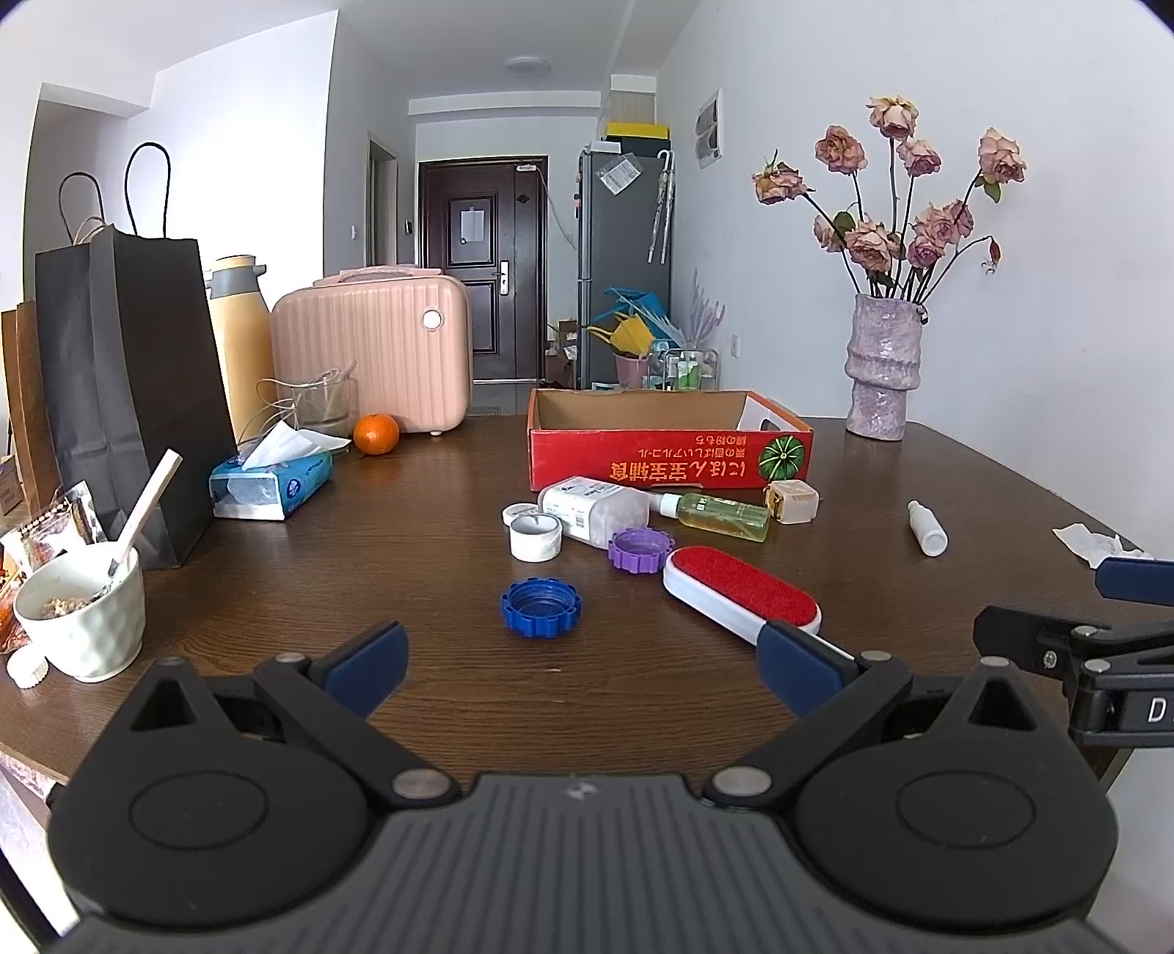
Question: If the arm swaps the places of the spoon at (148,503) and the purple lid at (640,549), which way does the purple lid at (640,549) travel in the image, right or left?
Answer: left

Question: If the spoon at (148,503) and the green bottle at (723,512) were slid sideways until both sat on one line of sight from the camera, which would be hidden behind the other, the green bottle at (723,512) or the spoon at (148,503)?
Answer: the green bottle

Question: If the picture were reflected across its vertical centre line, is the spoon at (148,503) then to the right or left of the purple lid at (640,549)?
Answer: right

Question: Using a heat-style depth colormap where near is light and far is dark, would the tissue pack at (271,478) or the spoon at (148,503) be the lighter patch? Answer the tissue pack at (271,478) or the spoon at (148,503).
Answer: the spoon

